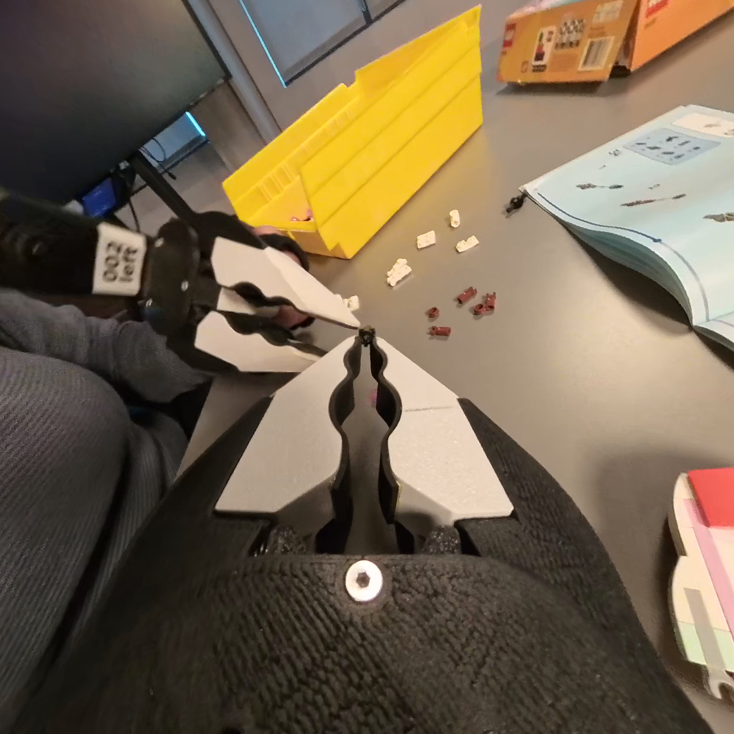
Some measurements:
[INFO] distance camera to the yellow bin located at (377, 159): 12.1 in.
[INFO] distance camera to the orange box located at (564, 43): 13.0 in.
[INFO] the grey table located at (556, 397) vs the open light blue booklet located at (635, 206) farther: The open light blue booklet.
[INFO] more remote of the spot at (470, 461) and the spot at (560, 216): The spot at (560, 216).
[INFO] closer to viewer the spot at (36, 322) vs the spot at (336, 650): The spot at (336, 650).
